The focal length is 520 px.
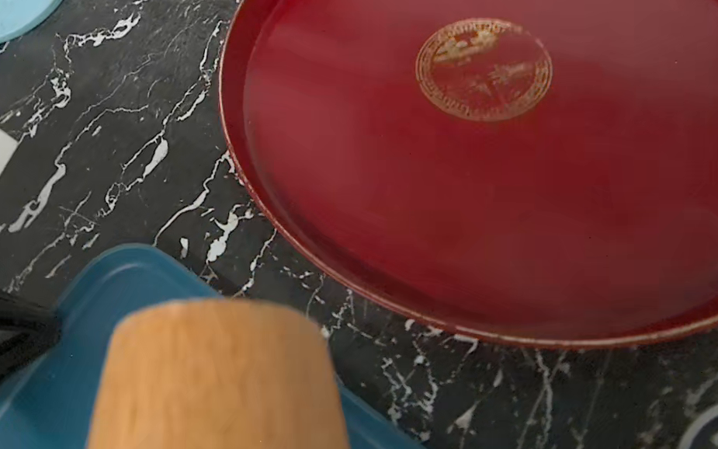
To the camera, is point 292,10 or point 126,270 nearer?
point 126,270

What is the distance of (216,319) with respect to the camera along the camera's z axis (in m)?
0.078

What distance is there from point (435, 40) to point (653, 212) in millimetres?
138

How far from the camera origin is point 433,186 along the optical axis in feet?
0.974

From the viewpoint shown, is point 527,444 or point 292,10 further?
point 292,10

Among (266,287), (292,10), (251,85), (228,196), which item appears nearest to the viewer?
(266,287)

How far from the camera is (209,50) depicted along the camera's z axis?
0.347 meters

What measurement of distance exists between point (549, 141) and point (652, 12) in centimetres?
10.2

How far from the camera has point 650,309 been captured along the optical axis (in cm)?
26.8

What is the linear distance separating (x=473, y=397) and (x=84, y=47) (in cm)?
33.4

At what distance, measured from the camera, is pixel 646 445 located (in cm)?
25.1

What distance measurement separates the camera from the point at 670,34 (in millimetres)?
328

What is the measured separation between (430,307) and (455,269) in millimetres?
24

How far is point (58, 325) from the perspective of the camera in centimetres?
26.2

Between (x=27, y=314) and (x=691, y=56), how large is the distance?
36.9 centimetres

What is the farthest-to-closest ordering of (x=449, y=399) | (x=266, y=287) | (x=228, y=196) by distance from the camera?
(x=228, y=196) > (x=266, y=287) > (x=449, y=399)

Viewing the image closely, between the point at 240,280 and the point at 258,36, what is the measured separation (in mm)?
159

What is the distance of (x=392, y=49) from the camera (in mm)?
335

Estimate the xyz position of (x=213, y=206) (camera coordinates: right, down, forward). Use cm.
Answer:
(-8.6, -0.9, 29.8)

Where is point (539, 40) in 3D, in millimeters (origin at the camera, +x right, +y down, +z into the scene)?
(101, -102, 331)

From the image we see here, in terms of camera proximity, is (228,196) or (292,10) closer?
(228,196)

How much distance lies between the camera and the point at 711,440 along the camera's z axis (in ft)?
0.829

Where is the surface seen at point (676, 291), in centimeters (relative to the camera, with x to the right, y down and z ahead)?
(12.7, 2.3, 27.1)
